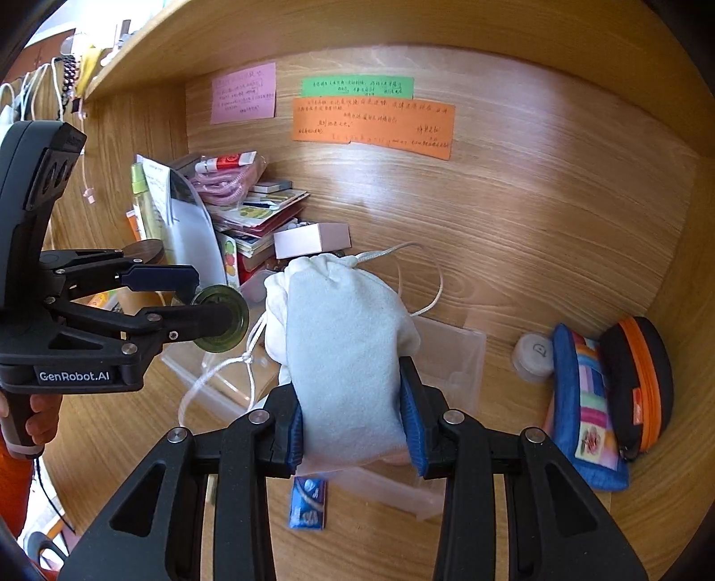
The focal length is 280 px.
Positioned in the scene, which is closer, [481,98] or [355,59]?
[481,98]

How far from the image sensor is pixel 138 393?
0.779ft

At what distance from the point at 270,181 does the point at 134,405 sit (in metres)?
0.341

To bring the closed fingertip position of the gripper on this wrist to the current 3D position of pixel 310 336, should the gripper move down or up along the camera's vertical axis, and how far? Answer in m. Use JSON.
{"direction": "up", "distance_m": 0.023}

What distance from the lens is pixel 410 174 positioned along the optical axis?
0.291 metres

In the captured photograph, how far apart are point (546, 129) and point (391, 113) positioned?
0.172 meters

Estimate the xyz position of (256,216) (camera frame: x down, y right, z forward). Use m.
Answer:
(-0.094, -0.112, 0.300)

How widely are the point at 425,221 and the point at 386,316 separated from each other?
24.0cm

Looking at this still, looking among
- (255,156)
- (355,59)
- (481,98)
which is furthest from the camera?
(255,156)

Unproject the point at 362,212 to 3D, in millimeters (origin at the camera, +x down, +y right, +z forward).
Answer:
(-109, 12, 346)

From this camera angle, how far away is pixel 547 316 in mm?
292

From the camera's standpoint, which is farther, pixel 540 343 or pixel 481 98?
pixel 540 343

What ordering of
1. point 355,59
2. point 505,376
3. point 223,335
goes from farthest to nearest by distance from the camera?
1. point 505,376
2. point 355,59
3. point 223,335

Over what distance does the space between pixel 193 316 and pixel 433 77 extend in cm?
30.5

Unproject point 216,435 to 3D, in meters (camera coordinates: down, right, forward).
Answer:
(0.044, -0.043, 0.072)

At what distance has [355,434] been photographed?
0.086m

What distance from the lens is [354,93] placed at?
258 millimetres

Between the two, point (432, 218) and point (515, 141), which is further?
point (432, 218)

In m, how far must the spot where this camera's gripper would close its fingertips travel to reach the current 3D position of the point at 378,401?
0.040

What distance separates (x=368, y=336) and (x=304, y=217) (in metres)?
0.326

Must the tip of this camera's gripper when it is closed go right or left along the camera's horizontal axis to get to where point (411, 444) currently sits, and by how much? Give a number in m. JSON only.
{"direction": "right", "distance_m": 0.018}

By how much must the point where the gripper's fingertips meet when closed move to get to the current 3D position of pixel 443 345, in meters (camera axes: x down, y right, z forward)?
(0.011, 0.089, 0.132)

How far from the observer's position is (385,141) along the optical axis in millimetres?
280

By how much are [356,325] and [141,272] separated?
15.3 centimetres

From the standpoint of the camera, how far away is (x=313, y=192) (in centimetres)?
36.1

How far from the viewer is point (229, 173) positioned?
31.2 cm

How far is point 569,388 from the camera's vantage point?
203mm
